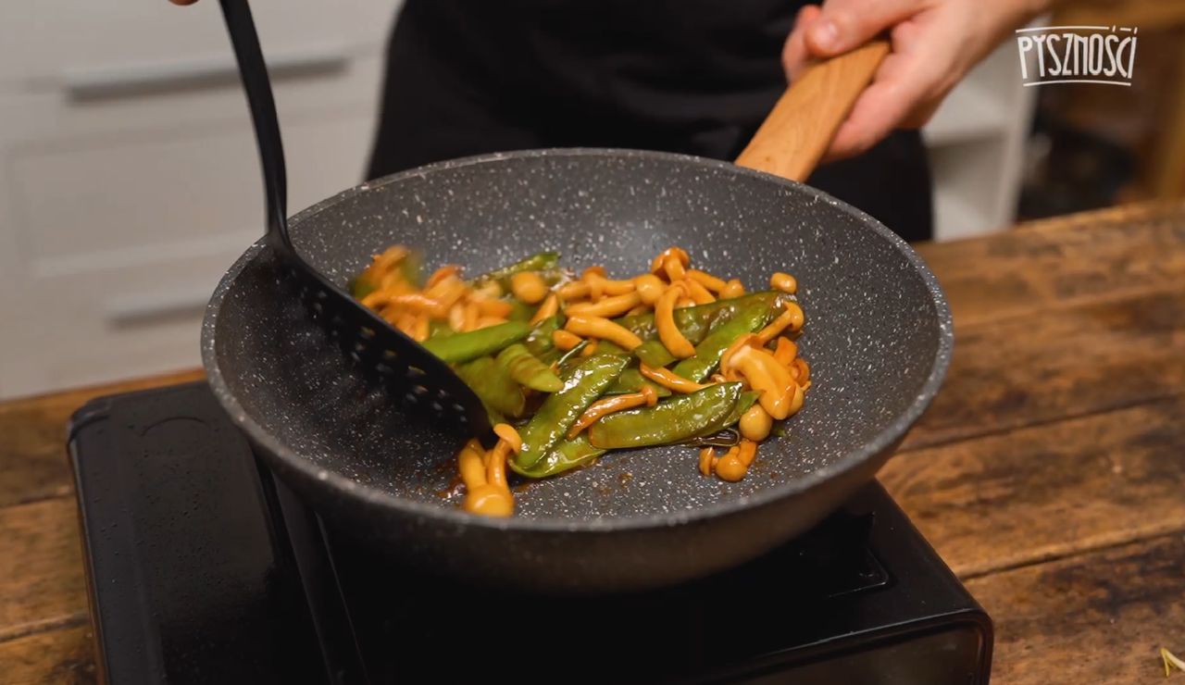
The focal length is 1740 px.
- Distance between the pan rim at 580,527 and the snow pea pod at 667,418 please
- 15.5 cm
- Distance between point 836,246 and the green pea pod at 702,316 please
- 6.1 cm
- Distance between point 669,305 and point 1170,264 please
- 33.6 cm
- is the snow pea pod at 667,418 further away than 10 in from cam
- yes
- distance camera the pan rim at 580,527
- 52.7 cm
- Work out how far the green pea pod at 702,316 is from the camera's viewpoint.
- 71.3 cm
